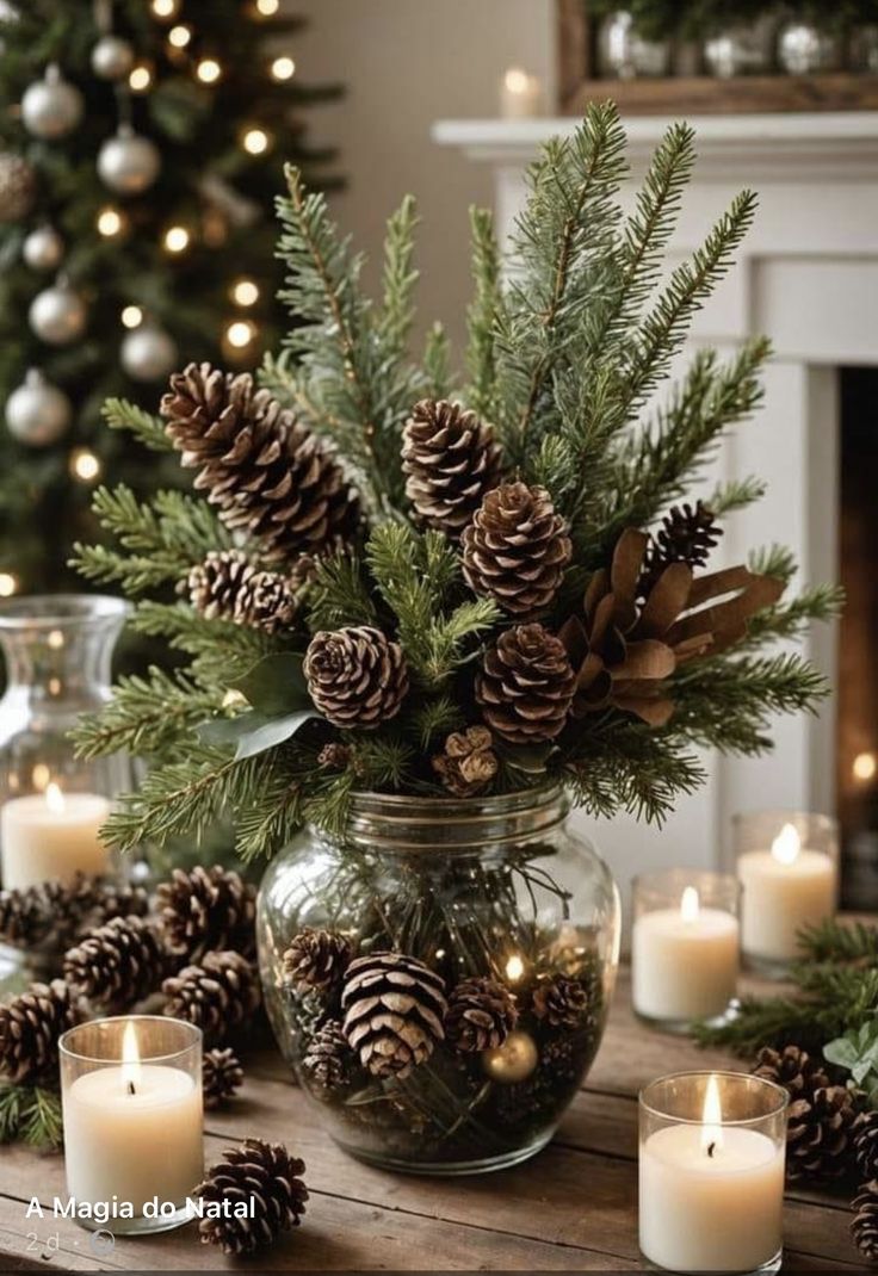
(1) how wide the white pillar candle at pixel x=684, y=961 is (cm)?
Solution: 7 centimeters
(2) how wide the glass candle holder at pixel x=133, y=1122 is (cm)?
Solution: 7 centimeters
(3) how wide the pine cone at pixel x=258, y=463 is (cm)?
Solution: 6 centimeters
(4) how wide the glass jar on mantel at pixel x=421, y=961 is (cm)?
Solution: 20 centimeters
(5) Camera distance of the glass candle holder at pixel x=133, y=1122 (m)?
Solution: 1.45 meters
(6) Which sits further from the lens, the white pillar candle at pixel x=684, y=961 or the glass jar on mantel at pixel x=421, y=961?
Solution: the white pillar candle
